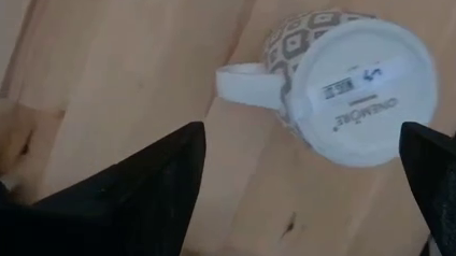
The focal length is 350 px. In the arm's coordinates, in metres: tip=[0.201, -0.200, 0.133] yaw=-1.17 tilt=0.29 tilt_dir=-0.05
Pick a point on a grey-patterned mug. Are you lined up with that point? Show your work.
Grey-patterned mug: at (353, 86)
Where the gripper would land: (288, 116)
Offset right in the image ≈ 0.028 m
Offset up in the image ≈ 0.012 m
Image right, in the arm's axes = (cos(yaw), sin(yaw)) = (cos(-1.17), sin(-1.17)) = (0.390, -0.921)
Image up, in the arm's axes = (-sin(yaw), cos(yaw)) = (0.921, 0.390)
Move = offset right × image right + offset up × image up = 0.028 × (0.390, -0.921) + 0.012 × (0.921, 0.390) = (0.022, -0.021) m
Target = tip + move = (0.201, -0.200) + (0.022, -0.021) = (0.223, -0.221) m
Length of the move = √(0.022² + (-0.021)²) = 0.030 m
Lined up (within 0.02 m)? 0.030 ≥ 0.02, so no
